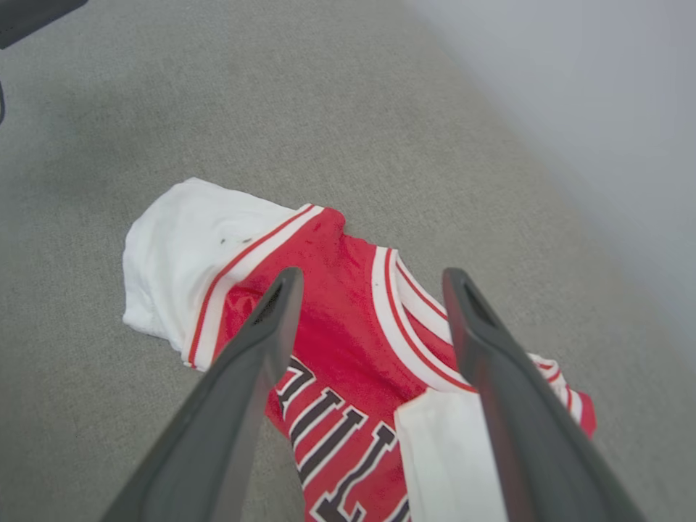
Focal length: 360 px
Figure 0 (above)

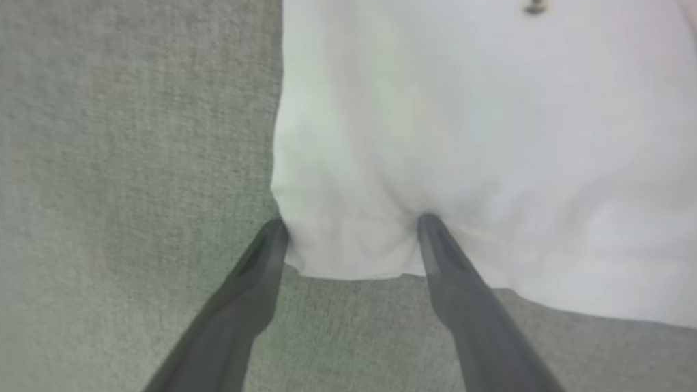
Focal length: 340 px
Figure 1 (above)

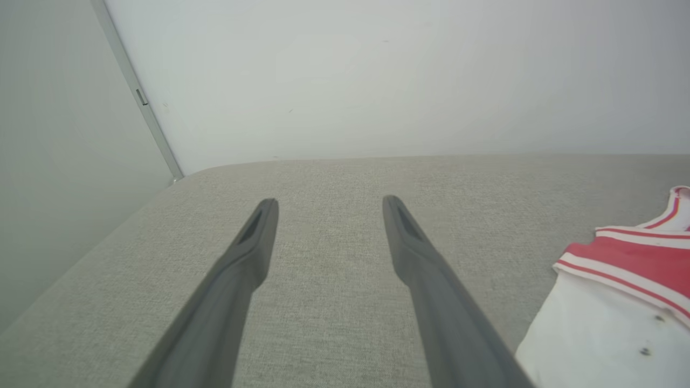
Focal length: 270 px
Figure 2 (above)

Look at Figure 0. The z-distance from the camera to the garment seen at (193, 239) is 25 centimeters.
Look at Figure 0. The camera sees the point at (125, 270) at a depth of 24 centimeters.
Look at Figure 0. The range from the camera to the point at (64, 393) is 23 centimeters.
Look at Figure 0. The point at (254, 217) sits 27 centimeters from the camera.
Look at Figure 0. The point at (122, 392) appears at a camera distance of 23 centimeters.
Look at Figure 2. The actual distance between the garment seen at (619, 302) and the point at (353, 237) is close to 21 centimeters.
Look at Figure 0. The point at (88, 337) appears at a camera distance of 24 centimeters.
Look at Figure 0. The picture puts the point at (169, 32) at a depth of 36 centimeters.
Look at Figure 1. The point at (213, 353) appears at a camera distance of 6 centimeters.
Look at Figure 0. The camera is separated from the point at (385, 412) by 21 centimeters.
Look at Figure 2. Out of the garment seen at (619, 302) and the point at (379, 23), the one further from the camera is the point at (379, 23).
